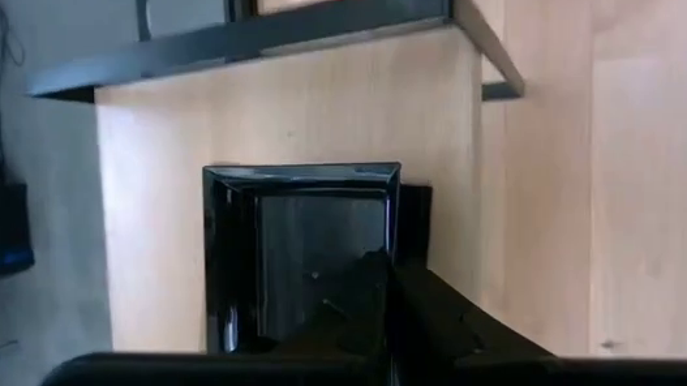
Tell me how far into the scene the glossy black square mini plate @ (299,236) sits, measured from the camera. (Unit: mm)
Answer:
Close to 133 millimeters.
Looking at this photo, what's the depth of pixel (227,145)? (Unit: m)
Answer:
Pixel (227,145) sits about 0.178 meters away.
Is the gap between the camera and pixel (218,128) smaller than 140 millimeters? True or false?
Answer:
false
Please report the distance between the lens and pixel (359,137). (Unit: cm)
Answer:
Somewhere near 14.7 centimeters.
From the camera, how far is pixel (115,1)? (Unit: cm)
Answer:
Depth: 172.6 centimeters.
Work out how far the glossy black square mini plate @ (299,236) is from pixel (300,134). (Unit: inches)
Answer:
I'd say 1.7 inches.
